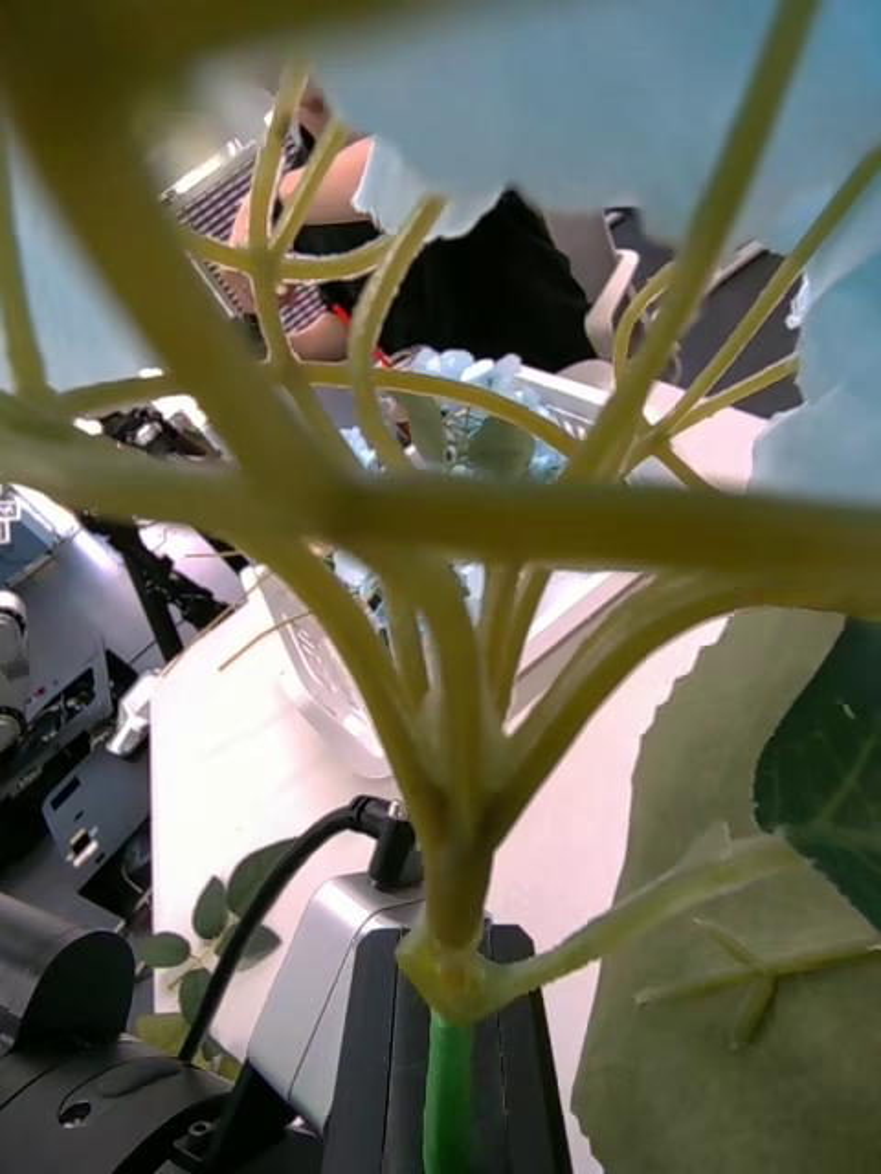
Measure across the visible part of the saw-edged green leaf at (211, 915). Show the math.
True span ≈ 5.3 cm
Edges: (211, 879), (211, 940)
Span in the image = 940 − 879 = 61 px
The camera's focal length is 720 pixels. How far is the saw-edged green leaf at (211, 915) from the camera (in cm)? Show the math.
Depth = focal length × true span ÷ span in the image = 720 × 5.3 ÷ 61 = 62.6 cm
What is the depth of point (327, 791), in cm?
64.2
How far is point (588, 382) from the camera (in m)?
0.91
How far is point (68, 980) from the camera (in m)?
0.22
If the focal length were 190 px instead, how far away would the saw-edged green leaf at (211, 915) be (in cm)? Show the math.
Depth = focal length × true span ÷ span in the image = 190 × 5.3 ÷ 61 = 16.5 cm
